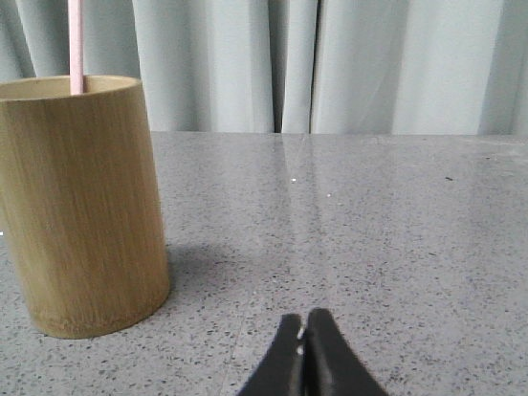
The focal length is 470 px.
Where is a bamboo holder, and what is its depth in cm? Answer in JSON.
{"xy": [81, 215], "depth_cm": 23.0}
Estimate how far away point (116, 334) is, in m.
0.260
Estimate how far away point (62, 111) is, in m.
0.212
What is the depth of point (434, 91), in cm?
64.9
